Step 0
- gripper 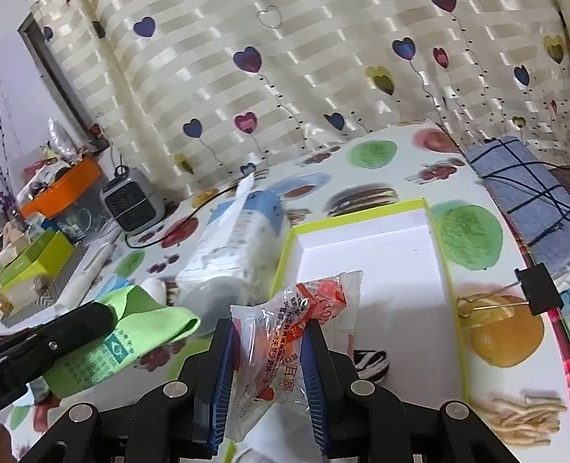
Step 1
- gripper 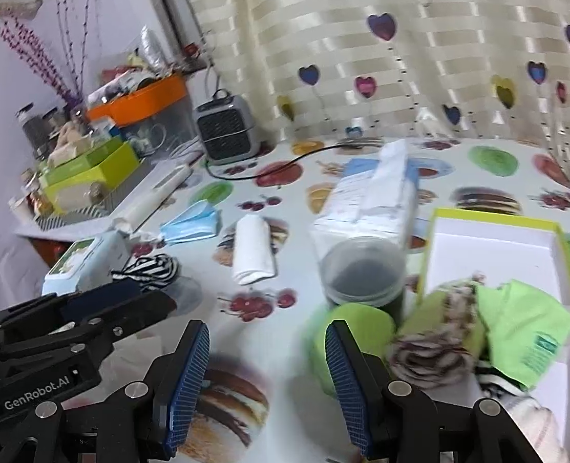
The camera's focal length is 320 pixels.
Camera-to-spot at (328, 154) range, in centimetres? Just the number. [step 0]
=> 54.5
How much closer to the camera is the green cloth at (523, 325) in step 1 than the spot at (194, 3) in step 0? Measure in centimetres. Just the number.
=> 36.7
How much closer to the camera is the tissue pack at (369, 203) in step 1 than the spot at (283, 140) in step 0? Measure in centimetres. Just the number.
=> 44.1
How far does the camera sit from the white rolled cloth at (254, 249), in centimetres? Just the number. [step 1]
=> 34.7
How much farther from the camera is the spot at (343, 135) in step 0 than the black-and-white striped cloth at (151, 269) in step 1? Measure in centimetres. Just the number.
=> 31.2
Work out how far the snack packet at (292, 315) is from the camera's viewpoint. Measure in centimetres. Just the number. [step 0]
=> 11.4
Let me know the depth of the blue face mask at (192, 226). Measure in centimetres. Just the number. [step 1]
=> 41.8
